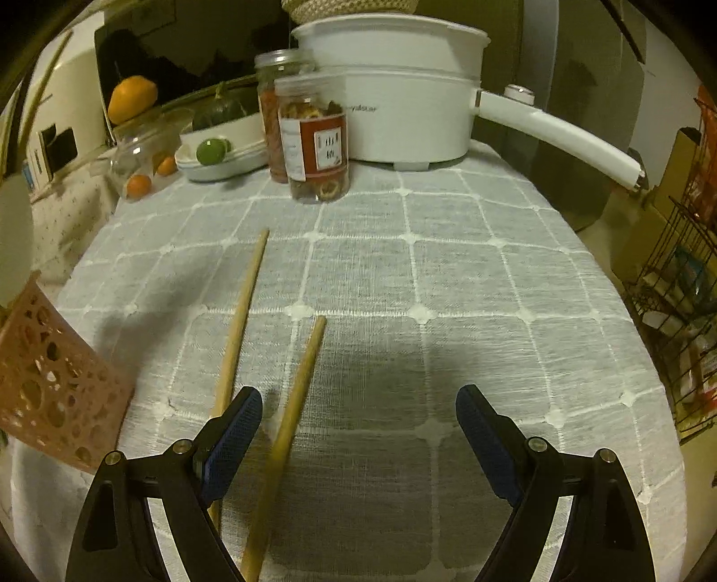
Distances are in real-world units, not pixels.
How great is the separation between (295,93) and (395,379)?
0.678 ft

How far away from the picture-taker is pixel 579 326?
146mm

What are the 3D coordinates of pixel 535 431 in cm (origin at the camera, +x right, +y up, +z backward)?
(8.8, -5.9, -11.0)

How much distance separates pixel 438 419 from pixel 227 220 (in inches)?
9.16

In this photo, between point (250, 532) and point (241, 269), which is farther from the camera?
point (241, 269)

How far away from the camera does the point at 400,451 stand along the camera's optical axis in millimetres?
111

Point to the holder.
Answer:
[49, 381]

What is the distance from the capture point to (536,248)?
0.193 m

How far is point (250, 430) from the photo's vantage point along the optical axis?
0.096 m

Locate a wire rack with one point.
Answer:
(686, 278)

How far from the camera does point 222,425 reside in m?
0.082

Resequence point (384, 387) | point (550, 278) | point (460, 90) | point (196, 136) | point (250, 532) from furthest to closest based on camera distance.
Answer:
1. point (196, 136)
2. point (460, 90)
3. point (550, 278)
4. point (384, 387)
5. point (250, 532)

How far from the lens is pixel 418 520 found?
91 millimetres

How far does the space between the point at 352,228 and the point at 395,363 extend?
0.117m

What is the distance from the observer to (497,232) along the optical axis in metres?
0.204

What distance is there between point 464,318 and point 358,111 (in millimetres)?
217

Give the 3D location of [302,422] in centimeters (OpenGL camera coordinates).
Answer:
(-2.7, -5.0, -12.0)

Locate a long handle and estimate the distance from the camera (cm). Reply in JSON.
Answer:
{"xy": [562, 133], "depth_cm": 17.6}

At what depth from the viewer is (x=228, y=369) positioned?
13.3cm

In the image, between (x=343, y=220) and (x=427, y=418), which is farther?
(x=343, y=220)
